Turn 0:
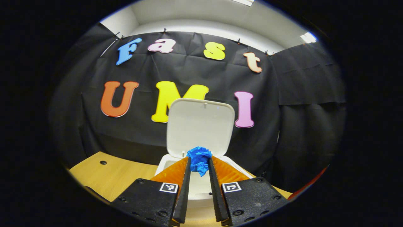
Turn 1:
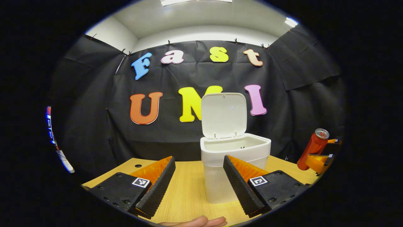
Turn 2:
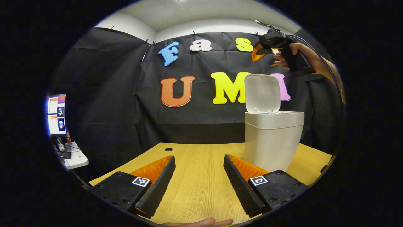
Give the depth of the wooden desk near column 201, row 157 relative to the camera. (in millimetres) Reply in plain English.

It's roughly 477 mm from the lens.

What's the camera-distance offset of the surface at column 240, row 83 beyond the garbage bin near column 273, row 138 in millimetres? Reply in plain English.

Around 507 mm deeper.

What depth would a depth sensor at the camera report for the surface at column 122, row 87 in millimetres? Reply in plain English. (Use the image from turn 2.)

It's 569 mm away.

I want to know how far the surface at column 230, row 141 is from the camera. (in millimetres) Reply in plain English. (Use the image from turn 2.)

About 723 mm.

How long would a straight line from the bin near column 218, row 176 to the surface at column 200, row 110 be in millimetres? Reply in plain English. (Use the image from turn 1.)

582 mm

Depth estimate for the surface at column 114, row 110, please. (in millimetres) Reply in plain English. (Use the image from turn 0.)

Around 473 mm.

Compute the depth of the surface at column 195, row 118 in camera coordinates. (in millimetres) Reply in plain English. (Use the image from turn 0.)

Looks like 258 mm.

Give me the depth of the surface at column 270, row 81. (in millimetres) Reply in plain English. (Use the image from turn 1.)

711 mm, roughly.

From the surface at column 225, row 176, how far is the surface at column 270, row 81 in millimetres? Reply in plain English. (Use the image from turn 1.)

It's about 943 mm.

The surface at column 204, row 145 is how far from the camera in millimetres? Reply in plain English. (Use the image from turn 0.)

Roughly 271 mm from the viewpoint.

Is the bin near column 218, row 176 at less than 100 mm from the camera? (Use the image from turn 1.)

Nope

